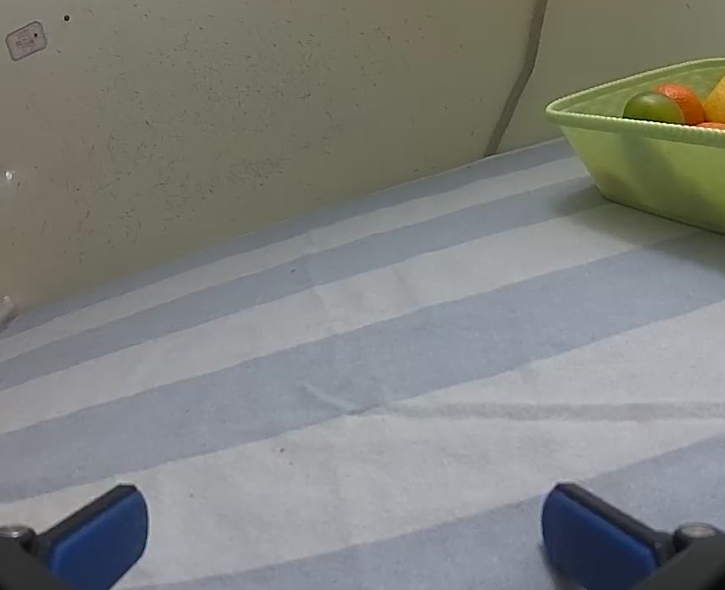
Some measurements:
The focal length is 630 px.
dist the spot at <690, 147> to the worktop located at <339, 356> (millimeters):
169
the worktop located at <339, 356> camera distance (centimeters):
26
